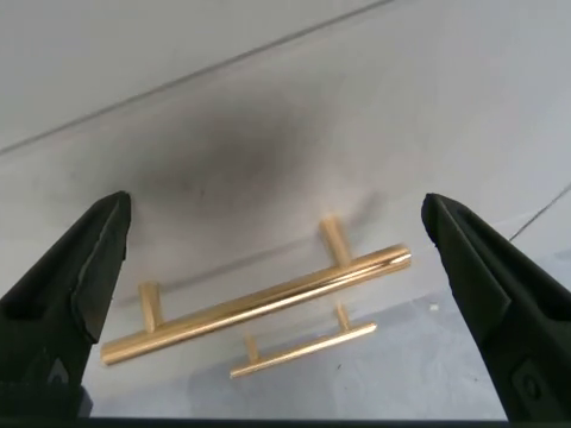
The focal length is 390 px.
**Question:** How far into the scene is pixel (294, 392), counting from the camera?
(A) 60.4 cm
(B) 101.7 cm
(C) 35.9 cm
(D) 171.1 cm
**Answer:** A

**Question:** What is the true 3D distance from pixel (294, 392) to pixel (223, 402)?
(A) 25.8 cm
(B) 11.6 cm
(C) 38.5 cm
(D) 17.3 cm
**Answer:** B

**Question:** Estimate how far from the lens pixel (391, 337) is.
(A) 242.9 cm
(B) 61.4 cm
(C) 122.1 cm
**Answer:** B

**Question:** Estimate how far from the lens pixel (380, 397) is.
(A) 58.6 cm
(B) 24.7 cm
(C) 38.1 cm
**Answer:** A

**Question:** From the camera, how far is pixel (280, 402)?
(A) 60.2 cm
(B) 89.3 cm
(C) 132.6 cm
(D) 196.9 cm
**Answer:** A

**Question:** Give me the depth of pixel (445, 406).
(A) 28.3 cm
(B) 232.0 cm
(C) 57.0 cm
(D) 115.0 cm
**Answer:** C

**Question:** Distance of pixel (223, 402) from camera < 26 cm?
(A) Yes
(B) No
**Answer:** B

